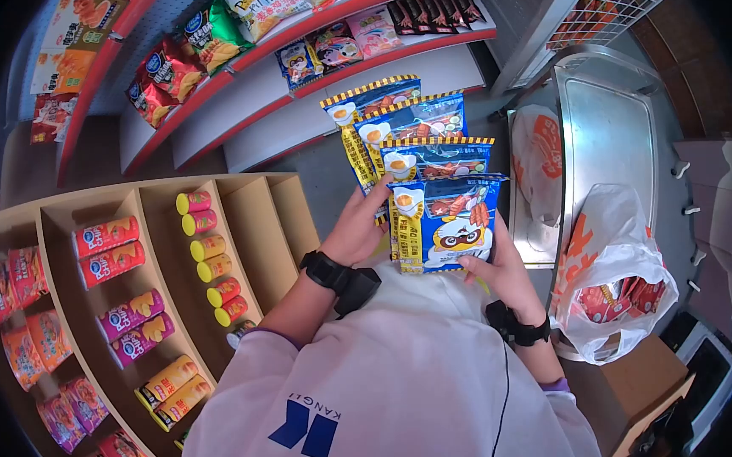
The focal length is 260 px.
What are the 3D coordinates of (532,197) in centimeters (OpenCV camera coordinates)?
(65.7, -12.5, 87.3)

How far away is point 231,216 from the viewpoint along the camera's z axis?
104.6 cm

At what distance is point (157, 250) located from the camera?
95.6cm

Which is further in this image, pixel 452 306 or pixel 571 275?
pixel 571 275

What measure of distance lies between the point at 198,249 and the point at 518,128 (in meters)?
1.197

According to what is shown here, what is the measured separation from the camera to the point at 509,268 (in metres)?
0.276

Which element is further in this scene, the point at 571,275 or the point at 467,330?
the point at 571,275

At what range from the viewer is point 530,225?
0.931m

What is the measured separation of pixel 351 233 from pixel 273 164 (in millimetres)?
1162

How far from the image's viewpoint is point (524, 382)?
0.200 meters

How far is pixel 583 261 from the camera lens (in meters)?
0.419

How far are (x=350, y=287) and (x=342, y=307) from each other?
0.034 meters

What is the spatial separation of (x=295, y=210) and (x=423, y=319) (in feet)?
3.533

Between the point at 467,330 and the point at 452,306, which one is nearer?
the point at 467,330

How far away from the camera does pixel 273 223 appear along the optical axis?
42.37 inches

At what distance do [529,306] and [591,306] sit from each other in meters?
0.439

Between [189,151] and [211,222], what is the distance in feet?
1.232

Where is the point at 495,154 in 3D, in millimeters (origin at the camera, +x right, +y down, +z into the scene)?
(627, -363, 1111)

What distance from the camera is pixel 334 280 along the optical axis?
1.091 feet

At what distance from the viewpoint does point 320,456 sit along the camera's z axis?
0.438 feet

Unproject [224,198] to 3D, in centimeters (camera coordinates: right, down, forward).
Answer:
(-62.4, -13.4, 102.1)
